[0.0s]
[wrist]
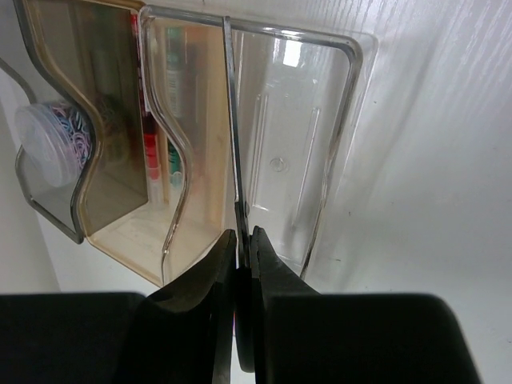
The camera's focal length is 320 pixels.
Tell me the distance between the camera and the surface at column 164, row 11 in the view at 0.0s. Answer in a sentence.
The surface at column 164, row 11 in the view at 0.0s appears at a camera distance of 17.5 cm.
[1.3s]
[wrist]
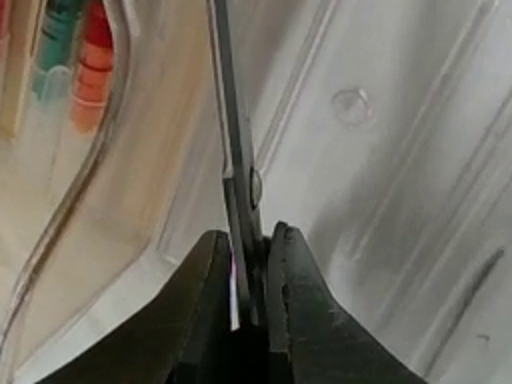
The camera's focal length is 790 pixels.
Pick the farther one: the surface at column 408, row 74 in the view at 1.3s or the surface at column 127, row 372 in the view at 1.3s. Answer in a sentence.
As for the surface at column 408, row 74 in the view at 1.3s and the surface at column 127, row 372 in the view at 1.3s, the farther away is the surface at column 408, row 74 in the view at 1.3s.
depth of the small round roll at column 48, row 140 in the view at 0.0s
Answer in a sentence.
As far as I can tell, the small round roll at column 48, row 140 in the view at 0.0s is 21.1 cm from the camera.
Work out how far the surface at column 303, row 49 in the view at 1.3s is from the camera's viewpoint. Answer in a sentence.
Relative to the camera, the surface at column 303, row 49 in the view at 1.3s sits at a depth of 17.9 cm.
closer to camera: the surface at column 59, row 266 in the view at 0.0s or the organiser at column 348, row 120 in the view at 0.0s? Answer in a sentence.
Between the organiser at column 348, row 120 in the view at 0.0s and the surface at column 59, row 266 in the view at 0.0s, the nearer to the camera turns out to be the organiser at column 348, row 120 in the view at 0.0s.
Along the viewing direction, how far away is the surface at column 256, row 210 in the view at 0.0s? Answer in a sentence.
The estimated depth of the surface at column 256, row 210 in the view at 0.0s from the camera is 21.7 cm.
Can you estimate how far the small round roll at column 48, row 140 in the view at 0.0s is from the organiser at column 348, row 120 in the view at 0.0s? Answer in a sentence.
A straight line from the organiser at column 348, row 120 in the view at 0.0s to the small round roll at column 48, row 140 in the view at 0.0s would be 19.5 cm long.
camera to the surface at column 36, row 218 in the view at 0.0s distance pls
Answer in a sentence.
The camera is separated from the surface at column 36, row 218 in the view at 0.0s by 46.6 cm.
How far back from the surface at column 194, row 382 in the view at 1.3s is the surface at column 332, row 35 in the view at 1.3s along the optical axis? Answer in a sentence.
The surface at column 332, row 35 in the view at 1.3s is more remote from the camera than the surface at column 194, row 382 in the view at 1.3s by 9.4 cm.
